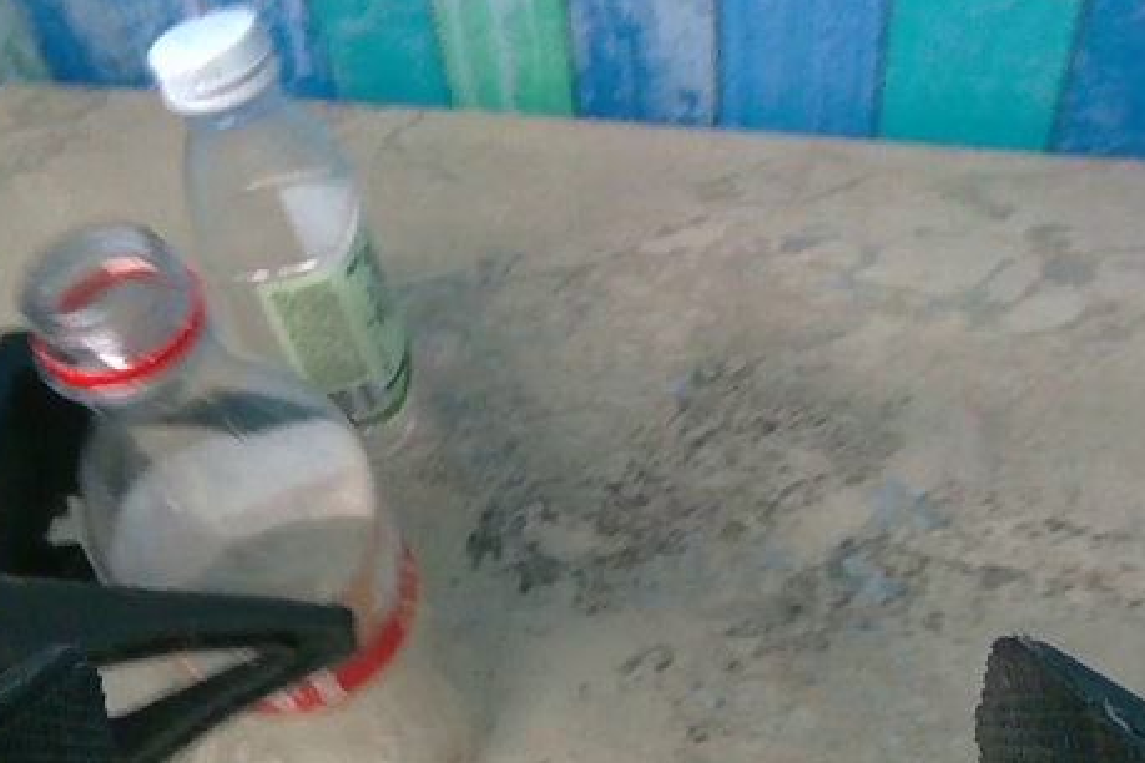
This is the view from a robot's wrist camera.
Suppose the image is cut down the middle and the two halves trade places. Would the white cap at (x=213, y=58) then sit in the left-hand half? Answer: no
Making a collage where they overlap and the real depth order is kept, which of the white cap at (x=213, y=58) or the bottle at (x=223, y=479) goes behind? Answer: the white cap
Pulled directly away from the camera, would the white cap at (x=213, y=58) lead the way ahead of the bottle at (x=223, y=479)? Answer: yes
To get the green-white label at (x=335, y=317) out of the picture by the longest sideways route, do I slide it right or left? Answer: right
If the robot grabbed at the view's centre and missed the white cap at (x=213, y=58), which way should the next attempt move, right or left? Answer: left
